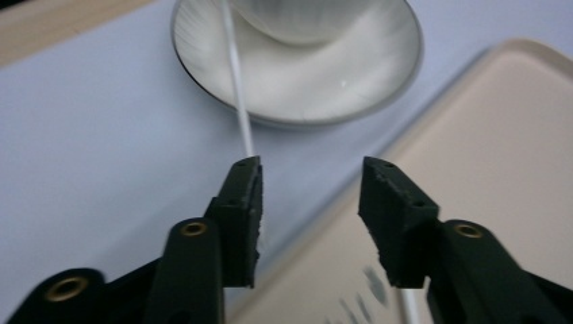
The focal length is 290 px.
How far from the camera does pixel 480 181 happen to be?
0.655ft

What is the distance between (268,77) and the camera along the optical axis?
223mm

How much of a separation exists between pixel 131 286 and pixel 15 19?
33.2 centimetres

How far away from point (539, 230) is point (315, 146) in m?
0.154

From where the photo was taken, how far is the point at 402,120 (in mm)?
220

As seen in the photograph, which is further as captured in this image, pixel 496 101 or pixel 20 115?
pixel 496 101

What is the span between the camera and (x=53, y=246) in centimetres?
16.7

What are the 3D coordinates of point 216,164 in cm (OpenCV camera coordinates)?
(-4.6, 0.1, 19.5)

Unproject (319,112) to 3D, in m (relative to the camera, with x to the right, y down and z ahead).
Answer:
(0.023, -0.035, 0.210)

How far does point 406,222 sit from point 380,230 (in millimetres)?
15

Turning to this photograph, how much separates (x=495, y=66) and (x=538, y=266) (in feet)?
0.535

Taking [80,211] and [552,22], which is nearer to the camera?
[80,211]

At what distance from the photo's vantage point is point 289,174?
19.6 cm

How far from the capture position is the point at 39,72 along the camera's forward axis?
0.712ft

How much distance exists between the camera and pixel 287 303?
0.525 feet

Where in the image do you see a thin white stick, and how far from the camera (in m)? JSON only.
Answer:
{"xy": [238, 95], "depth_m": 0.205}

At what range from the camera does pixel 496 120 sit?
22.3 centimetres

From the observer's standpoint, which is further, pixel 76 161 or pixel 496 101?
pixel 496 101
